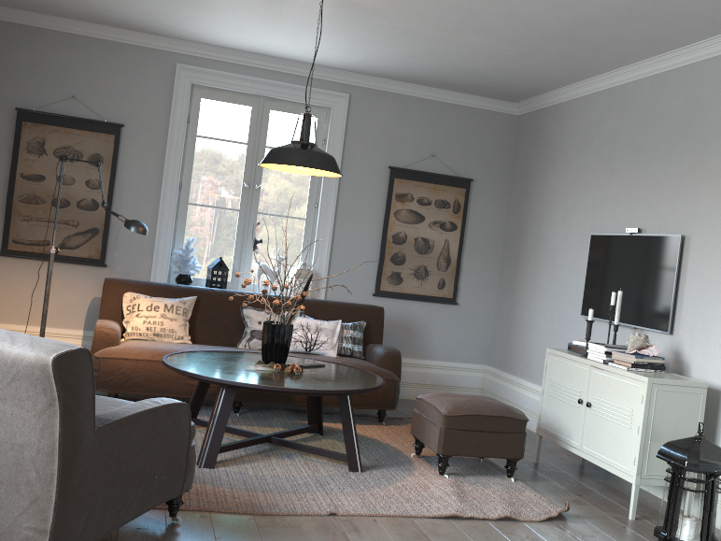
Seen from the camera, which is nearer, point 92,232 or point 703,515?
point 703,515

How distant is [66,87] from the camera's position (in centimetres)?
652

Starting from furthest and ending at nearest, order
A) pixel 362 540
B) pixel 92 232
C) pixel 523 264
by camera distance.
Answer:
pixel 523 264
pixel 92 232
pixel 362 540

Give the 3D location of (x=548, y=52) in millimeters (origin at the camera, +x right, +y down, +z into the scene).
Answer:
(1284, -1485, 5587)

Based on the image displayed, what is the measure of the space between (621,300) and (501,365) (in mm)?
2261

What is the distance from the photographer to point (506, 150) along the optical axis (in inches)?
294

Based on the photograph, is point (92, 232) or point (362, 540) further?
point (92, 232)

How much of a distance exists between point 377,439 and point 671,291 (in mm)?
2099

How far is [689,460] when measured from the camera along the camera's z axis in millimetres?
3890

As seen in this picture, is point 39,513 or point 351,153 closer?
point 39,513

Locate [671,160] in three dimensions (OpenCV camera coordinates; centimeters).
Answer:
(197, -70, 518)

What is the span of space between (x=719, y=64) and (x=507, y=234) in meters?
2.88

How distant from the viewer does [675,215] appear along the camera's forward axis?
5.07 m

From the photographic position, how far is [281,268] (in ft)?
23.2

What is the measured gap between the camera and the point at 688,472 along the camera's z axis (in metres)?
3.94

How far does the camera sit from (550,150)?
22.3 feet

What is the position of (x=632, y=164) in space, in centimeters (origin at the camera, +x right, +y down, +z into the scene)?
(186, -72, 559)

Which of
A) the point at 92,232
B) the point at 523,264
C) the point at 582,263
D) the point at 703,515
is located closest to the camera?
the point at 703,515

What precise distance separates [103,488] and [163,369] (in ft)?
8.33

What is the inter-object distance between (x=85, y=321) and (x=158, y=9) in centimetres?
249

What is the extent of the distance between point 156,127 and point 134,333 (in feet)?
5.84

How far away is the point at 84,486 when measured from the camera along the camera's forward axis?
2.90 metres

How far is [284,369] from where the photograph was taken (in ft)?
15.9
